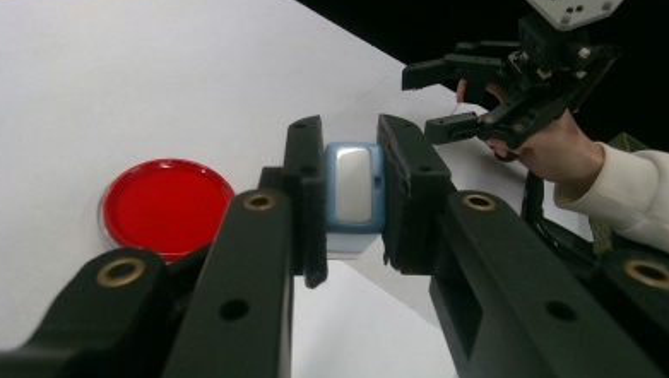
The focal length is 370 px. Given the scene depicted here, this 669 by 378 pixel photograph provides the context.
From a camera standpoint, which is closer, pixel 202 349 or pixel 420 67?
pixel 202 349

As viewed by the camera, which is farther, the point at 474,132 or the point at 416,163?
the point at 474,132

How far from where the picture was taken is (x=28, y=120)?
0.783 ft

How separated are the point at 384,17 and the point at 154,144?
679 mm

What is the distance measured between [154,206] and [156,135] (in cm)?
7.6

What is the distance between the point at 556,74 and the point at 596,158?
10.5cm

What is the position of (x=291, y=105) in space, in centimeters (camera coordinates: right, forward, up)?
(-4.1, 35.5, 8.1)

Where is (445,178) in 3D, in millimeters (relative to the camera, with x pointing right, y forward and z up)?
(25, 85, 2)

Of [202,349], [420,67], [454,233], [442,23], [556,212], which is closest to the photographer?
[202,349]

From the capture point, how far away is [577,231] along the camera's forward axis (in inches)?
31.79

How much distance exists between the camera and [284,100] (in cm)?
35.6

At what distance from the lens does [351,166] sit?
0.102 meters

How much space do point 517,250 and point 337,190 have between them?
48 millimetres

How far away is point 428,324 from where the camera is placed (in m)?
0.244

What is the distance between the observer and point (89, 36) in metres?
0.316

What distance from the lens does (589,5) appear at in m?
0.266

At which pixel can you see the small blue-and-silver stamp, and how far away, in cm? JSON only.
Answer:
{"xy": [355, 199], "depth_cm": 10.0}

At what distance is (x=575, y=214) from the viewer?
2.800 ft
